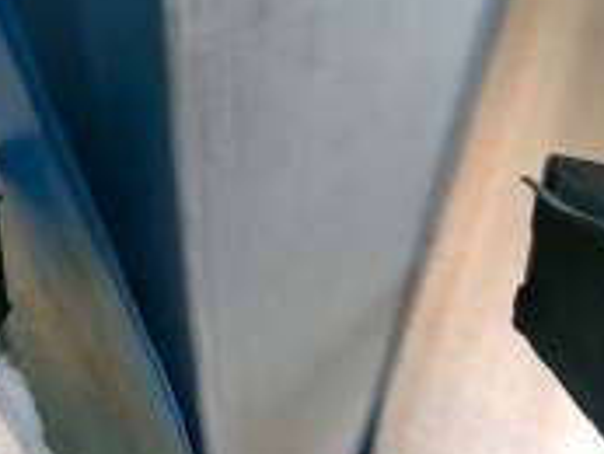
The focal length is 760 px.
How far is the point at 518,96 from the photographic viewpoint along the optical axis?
0.775 ft

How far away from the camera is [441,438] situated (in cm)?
16.3

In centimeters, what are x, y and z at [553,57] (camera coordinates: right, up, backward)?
(7.9, 5.4, -24.9)

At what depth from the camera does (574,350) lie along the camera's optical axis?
0.092m

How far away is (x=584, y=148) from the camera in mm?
223

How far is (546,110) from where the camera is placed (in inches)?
9.17

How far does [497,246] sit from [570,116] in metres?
0.058

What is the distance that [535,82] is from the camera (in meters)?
0.241

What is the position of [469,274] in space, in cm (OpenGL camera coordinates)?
(4.0, -1.1, -19.1)

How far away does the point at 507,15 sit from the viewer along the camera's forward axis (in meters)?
0.263

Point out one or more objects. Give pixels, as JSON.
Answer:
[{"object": "blue book", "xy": [246, 155]}]

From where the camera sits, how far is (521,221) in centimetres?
20.3

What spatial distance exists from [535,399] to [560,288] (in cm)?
8.5
